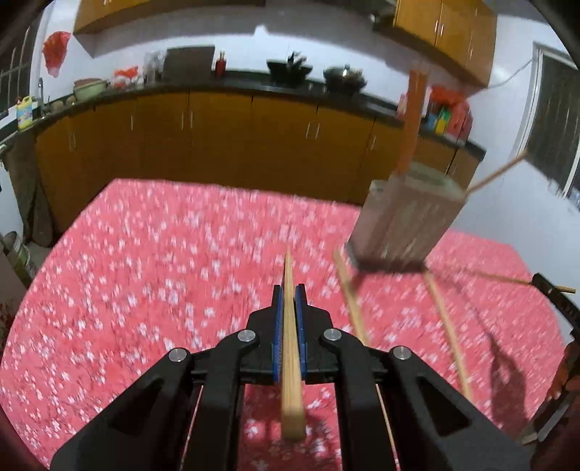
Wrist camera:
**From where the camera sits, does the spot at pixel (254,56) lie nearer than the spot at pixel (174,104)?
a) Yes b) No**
b)

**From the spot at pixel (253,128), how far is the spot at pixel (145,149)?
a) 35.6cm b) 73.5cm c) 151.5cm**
b)

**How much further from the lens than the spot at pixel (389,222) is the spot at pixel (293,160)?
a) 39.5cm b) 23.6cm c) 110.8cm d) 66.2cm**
c)

